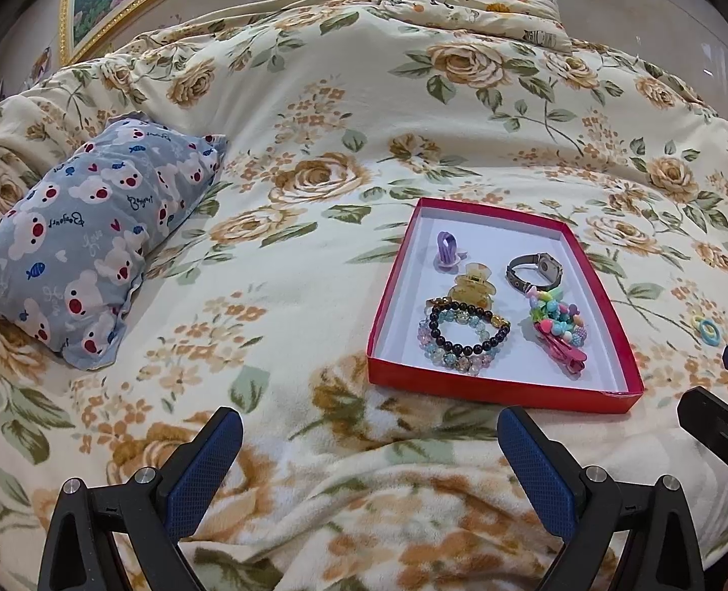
<question>how far behind pixel 606,246, depth-wise, is pixel 273,141?
A. 8 cm
B. 13 cm
C. 5 cm
D. 21 cm</question>
<answer>D</answer>
<question>Which is nearer in depth, pixel 370,417 or pixel 563,174?
A. pixel 563,174
B. pixel 370,417</question>
<answer>B</answer>
<question>I'm trying to tell which is farther from the camera, pixel 356,345 or pixel 312,132.
A. pixel 312,132
B. pixel 356,345</question>
<answer>A</answer>
<question>Less than 81 cm between the lens and pixel 185,273?
A. No
B. Yes</question>
<answer>B</answer>
